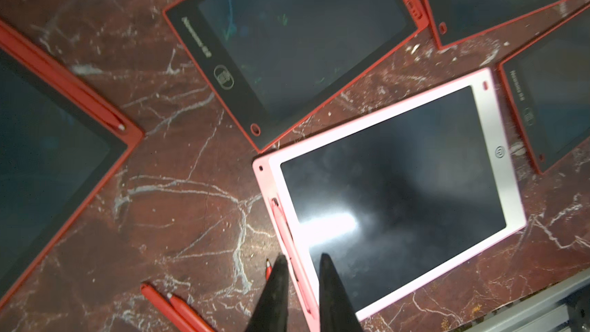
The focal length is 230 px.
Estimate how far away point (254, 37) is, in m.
0.21
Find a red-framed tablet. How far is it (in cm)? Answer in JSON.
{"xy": [292, 23], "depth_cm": 22.0}
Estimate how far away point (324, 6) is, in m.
0.23
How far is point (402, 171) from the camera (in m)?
0.25
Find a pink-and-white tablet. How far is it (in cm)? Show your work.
Location: (393, 193)
Edges: (366, 115), (431, 279)
Apparent span = √((431 - 366)² + (279 - 115)²) = 176 px
Real span ≈ 19.0 cm
Distance = focal length · real span / apparent span = 230 · 19.0 / 176 = 24.8 cm
